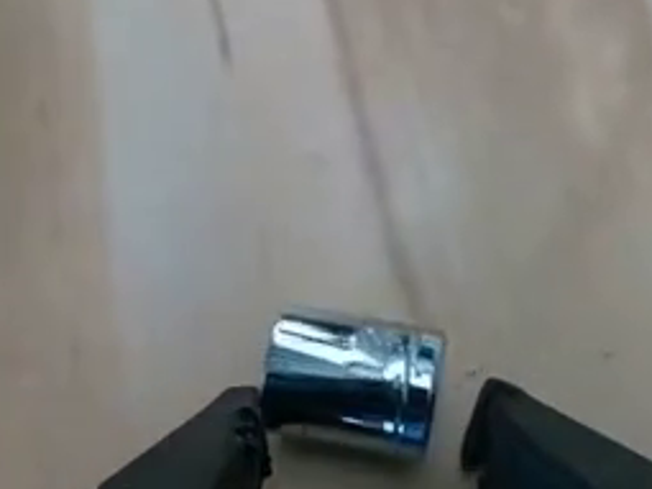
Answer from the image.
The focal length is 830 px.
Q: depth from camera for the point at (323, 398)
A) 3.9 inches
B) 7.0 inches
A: A
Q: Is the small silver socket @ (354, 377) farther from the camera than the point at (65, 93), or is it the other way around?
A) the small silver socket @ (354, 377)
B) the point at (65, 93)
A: B
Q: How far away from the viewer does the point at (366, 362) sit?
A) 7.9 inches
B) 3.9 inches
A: B
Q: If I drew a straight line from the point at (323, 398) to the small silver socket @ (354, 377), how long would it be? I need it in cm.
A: 0.5 centimetres.
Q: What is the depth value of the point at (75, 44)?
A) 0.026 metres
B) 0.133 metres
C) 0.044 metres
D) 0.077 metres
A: B
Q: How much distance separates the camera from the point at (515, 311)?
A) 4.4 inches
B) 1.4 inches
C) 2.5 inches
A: A
